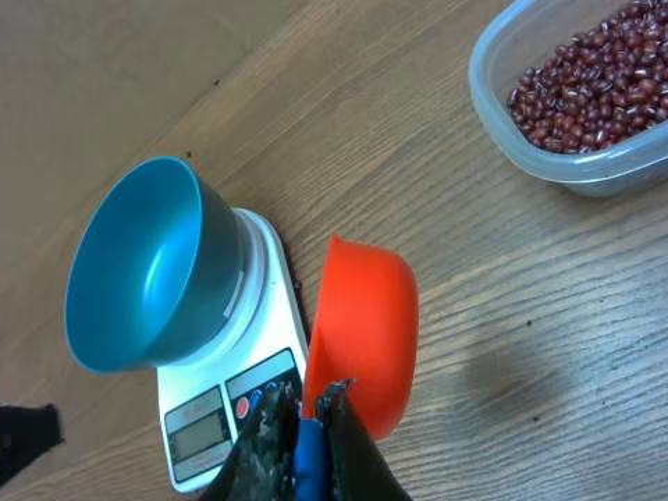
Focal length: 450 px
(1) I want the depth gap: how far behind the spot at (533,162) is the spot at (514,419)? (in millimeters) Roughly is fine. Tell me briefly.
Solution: Depth difference is 34 mm.
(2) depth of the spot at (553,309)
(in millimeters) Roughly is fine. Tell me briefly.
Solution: 256 mm.
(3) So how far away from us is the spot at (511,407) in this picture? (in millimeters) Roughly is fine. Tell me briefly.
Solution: 252 mm, roughly.
